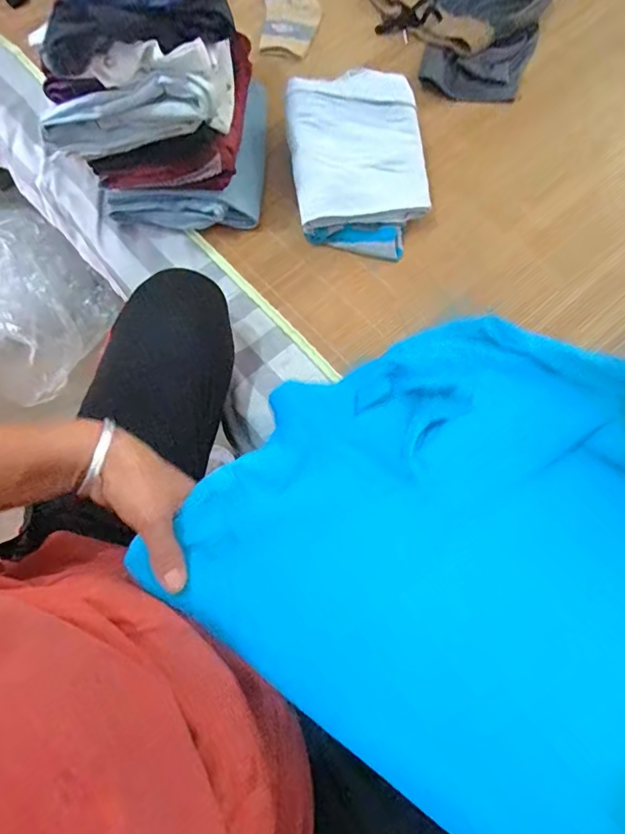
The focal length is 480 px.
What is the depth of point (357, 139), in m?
0.627
